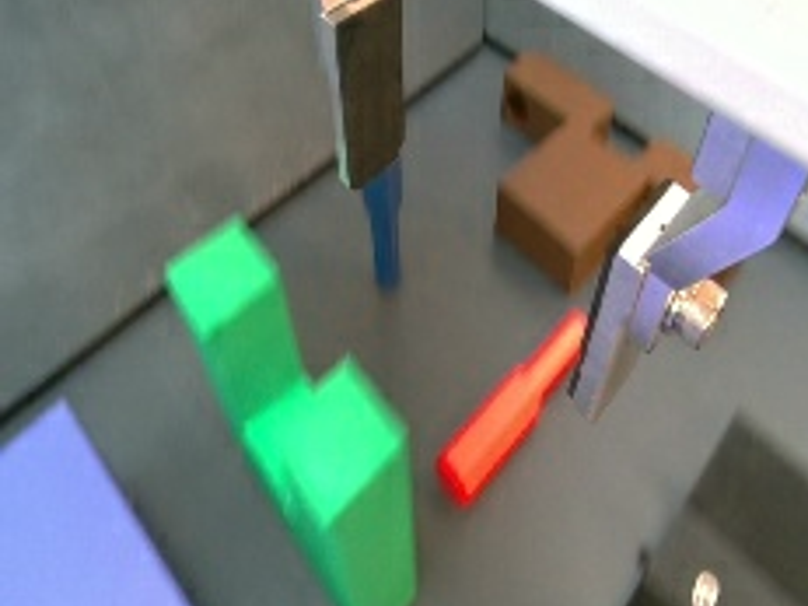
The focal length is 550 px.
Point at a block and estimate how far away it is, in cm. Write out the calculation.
Position in the image: (575, 194)
Opposite edges: (516, 246), (611, 111)
Apparent size = √((611 − 516)² + (246 − 111)²) = 165 px
Real size ≈ 10.0 cm
Depth = focal length × real size / apparent size = 550 × 10.0 / 165 = 33.3 cm
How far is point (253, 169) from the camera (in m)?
0.345
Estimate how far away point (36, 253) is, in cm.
28.4
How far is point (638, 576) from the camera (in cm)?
24.6
